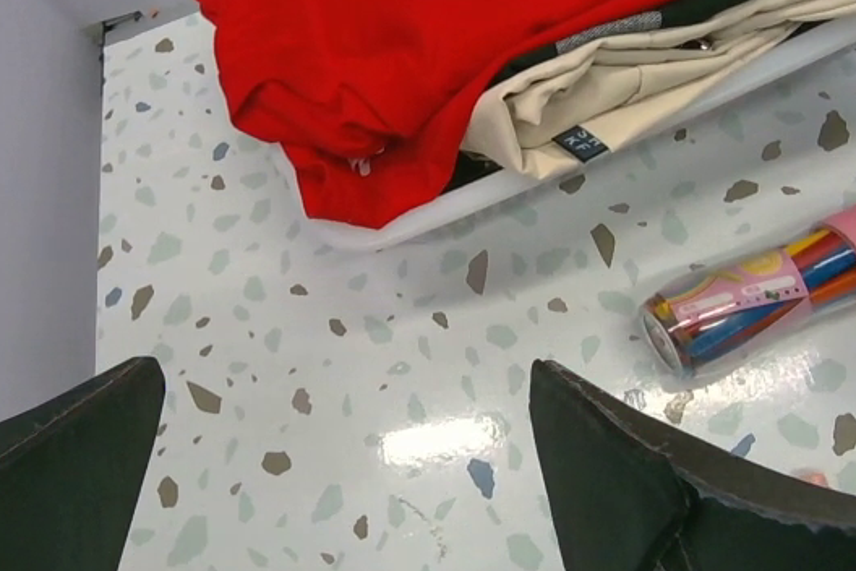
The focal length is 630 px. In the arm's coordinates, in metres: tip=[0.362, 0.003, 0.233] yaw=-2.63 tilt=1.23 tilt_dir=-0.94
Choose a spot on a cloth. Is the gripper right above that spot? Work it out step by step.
Cloth: pixel (370, 0)
Going straight down, the gripper lands at: (489, 449)
Gap right in the picture ≈ -0.025 m
Gap up in the picture ≈ 0.202 m
Picture right, in the arm's axes = (cos(yaw), sin(yaw)) = (cos(-2.63), sin(-2.63)) = (-0.872, -0.490)
Picture up, in the arm's axes = (-sin(yaw), cos(yaw)) = (0.490, -0.872)
Move = gap right × picture right + gap up × picture up = -0.025 × (-0.872, -0.490) + 0.202 × (0.490, -0.872) = (0.121, -0.164) m
Goal = tip + move = (0.362, 0.003) + (0.121, -0.164) = (0.483, -0.161) m
Distance to move = √(0.121² + (-0.164)²) = 0.204 m
Lined up (within 0.02 m)? 0.204 ≥ 0.02, so no
